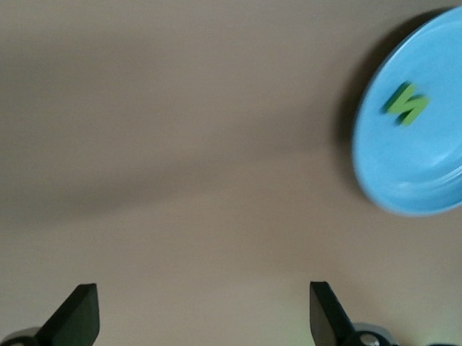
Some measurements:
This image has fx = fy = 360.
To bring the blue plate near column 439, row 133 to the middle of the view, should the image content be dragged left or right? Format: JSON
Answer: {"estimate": "left"}
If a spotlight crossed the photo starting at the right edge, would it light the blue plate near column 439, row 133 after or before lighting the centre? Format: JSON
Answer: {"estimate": "before"}
